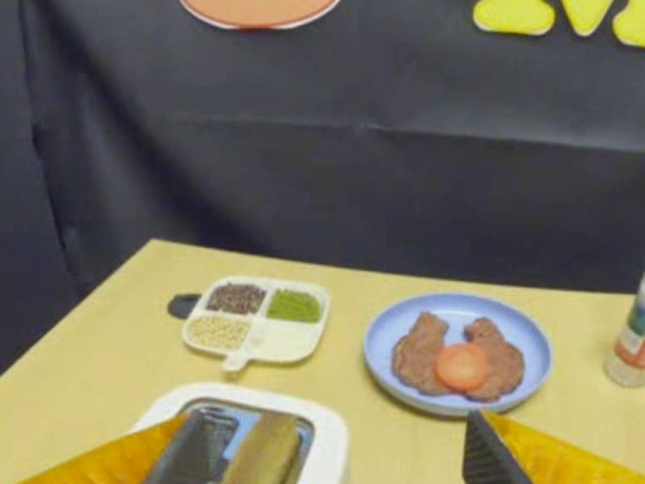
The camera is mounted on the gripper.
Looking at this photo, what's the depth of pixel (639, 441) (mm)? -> 437 mm, roughly.
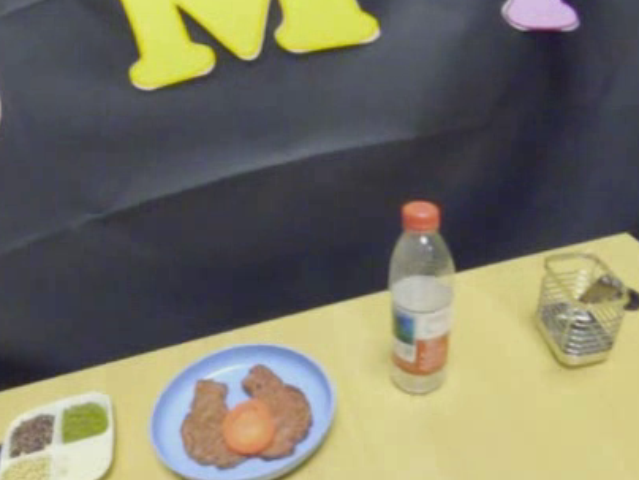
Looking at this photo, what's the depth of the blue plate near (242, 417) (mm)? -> 502 mm, roughly.
